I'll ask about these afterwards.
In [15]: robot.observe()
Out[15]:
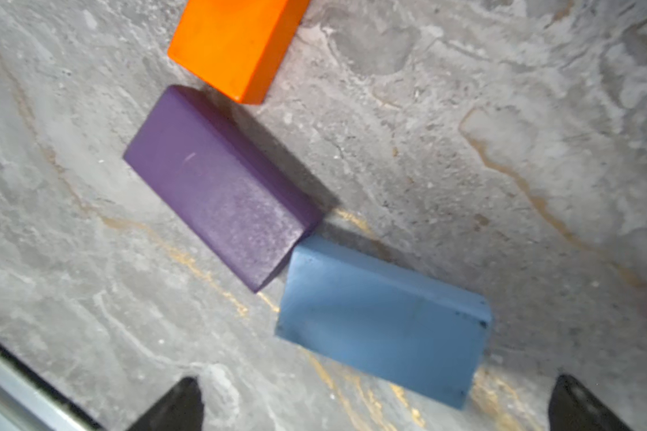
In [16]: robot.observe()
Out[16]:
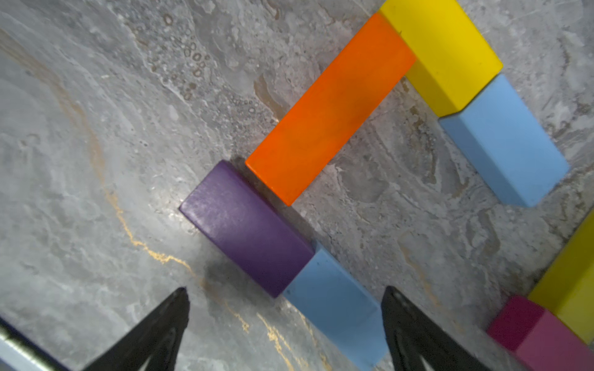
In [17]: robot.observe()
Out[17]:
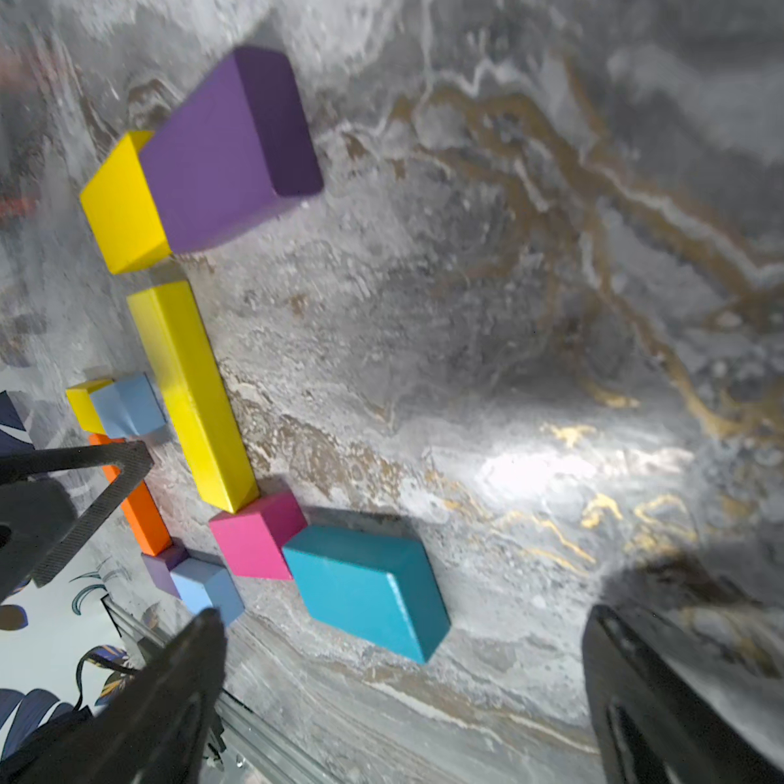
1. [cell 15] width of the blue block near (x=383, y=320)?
31 millimetres
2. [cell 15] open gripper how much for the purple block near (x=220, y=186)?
31 millimetres
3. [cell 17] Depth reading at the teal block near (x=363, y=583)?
133 millimetres
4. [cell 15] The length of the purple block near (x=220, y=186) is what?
60 millimetres
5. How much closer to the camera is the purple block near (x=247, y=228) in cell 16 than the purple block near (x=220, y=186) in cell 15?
23 millimetres
